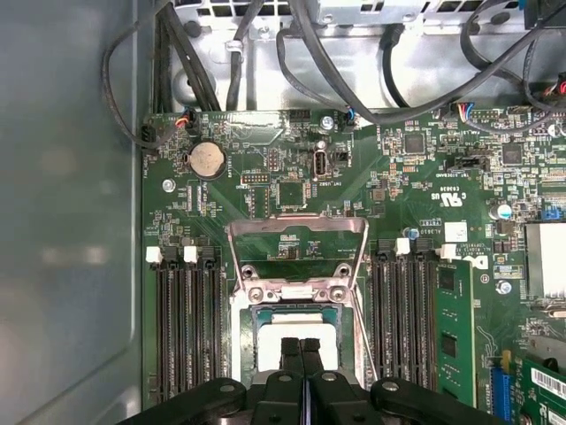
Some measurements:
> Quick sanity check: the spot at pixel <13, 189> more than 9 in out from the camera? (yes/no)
no
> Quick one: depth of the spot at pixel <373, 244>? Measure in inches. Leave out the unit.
8.0
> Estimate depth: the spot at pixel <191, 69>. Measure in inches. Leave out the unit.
8.7
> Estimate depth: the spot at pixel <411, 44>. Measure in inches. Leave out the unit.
8.9
